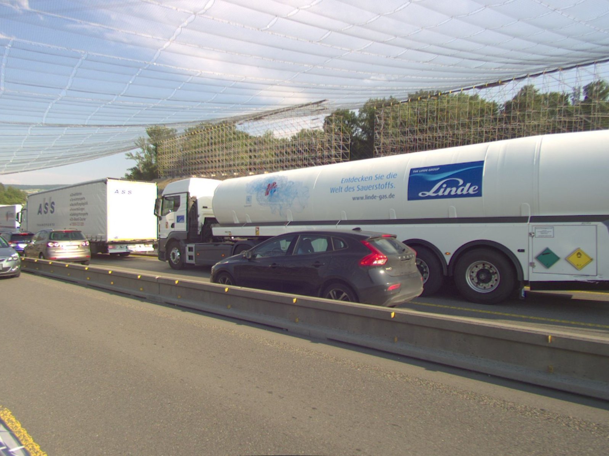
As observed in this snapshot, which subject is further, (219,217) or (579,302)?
(219,217)

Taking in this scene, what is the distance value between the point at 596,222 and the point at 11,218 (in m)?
39.1

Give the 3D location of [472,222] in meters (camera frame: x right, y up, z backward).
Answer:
(3.23, 0.10, -7.46)

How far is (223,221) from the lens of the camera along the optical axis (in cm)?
1283

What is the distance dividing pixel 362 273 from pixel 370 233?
56 centimetres

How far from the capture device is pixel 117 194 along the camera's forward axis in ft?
59.5

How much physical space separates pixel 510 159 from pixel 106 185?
16625mm

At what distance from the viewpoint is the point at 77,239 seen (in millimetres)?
14767

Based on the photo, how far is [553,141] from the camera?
277 inches

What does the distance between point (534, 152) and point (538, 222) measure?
129 cm

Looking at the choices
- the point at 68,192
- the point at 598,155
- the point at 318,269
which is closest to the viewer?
the point at 318,269

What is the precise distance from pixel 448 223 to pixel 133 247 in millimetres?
16160

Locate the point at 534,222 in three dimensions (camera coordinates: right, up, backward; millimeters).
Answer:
(4036, 98, -6850)

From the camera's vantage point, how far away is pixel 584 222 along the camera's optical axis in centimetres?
649

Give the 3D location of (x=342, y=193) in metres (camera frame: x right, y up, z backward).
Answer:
(0.92, 0.83, -9.38)

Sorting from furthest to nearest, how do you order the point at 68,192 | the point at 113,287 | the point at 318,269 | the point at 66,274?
the point at 68,192 → the point at 66,274 → the point at 113,287 → the point at 318,269

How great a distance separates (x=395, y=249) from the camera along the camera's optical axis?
5442mm

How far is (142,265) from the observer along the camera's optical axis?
1646 centimetres

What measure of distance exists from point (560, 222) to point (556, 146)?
4.45 feet

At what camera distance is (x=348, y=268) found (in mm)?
5552

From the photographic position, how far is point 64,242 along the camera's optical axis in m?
14.3

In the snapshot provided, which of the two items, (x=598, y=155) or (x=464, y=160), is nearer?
(x=598, y=155)

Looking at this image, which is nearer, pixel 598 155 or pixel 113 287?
pixel 598 155
